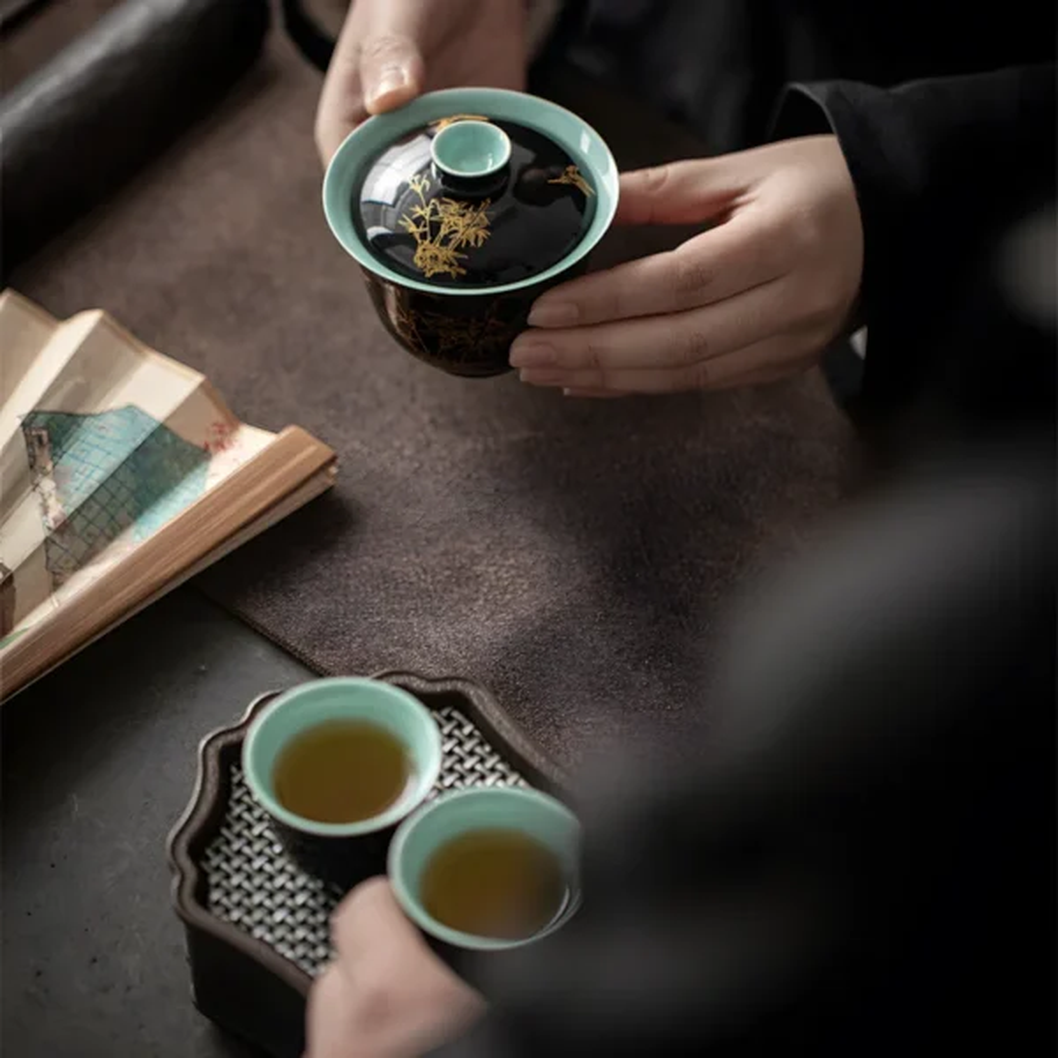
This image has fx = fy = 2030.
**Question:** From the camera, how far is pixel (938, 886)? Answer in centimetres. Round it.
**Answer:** I'd estimate 58 cm.

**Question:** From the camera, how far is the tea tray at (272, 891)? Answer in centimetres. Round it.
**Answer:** I'd estimate 70 cm.

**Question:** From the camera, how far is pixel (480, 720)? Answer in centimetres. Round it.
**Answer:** I'd estimate 73 cm.

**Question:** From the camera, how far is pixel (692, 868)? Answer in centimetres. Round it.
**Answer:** I'd estimate 62 cm.

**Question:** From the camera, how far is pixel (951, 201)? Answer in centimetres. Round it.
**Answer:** I'd estimate 84 cm.

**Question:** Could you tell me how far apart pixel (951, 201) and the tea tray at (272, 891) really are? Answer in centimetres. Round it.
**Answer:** It's about 40 cm.

